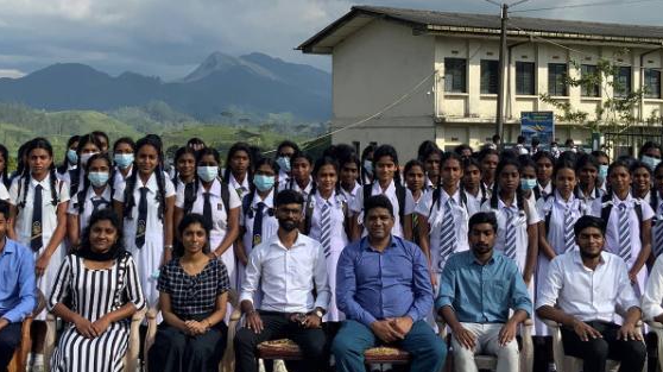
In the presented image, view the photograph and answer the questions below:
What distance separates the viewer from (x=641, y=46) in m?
30.1

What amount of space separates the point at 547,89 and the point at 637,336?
25230 millimetres

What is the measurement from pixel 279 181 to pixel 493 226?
2.13m

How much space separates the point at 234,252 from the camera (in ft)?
22.1

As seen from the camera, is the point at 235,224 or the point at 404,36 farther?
the point at 404,36

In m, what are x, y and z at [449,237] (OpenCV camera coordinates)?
(0.94, 0.41, 6.56)

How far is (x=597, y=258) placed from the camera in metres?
5.62

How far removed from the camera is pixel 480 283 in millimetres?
5590

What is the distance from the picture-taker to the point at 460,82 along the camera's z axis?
1131 inches

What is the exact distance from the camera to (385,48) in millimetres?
30823

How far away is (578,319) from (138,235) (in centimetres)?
333

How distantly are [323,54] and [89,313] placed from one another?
100ft

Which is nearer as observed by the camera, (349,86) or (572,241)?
(572,241)

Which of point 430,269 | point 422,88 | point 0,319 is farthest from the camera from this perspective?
point 422,88

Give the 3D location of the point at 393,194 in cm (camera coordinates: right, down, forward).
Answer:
(51, 7, 678)

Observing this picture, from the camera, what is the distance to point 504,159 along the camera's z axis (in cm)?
655

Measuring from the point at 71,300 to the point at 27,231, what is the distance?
50.3 inches

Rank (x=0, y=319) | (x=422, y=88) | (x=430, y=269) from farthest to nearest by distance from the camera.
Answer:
(x=422, y=88) > (x=430, y=269) > (x=0, y=319)

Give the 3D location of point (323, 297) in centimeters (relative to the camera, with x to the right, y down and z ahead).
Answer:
(-5, 79, 579)

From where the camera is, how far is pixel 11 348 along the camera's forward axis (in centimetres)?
525

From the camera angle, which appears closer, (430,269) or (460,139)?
(430,269)

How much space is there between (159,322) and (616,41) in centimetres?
2677

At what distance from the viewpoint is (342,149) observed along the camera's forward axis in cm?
741
